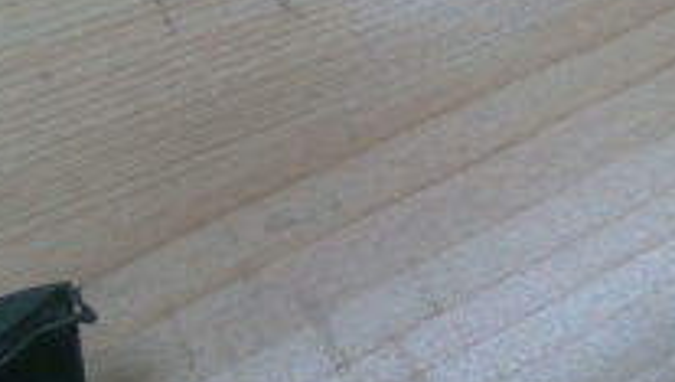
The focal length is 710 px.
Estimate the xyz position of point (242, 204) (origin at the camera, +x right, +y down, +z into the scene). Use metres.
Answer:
(-0.015, 0.002, 0.114)

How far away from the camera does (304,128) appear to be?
0.122 meters

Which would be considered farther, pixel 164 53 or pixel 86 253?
pixel 164 53

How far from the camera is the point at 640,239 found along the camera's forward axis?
0.109 metres

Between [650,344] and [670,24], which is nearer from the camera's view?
[650,344]

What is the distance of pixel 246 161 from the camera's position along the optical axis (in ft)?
0.388

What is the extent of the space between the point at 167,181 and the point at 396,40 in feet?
0.159

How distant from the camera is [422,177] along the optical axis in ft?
0.380

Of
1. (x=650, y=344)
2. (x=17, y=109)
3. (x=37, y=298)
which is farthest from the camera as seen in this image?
(x=17, y=109)

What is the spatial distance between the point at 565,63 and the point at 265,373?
76 millimetres

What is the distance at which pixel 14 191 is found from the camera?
11.6 cm

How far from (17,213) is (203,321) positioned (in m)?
0.037

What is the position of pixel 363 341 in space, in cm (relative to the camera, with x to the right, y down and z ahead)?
(0.4, 2.2, 10.1)

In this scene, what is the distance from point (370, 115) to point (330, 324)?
3.9cm

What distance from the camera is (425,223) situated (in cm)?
11.1

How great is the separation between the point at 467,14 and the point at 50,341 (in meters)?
0.095

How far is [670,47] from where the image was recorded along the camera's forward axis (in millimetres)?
130

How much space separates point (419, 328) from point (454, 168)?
0.095ft

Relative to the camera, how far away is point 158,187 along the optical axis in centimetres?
11.6

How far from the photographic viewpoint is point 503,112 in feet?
0.403

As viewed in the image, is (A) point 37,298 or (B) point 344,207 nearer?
(A) point 37,298

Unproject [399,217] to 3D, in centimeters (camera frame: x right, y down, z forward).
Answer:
(1.0, 0.4, 11.2)

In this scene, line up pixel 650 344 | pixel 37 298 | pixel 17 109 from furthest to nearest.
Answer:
pixel 17 109
pixel 650 344
pixel 37 298
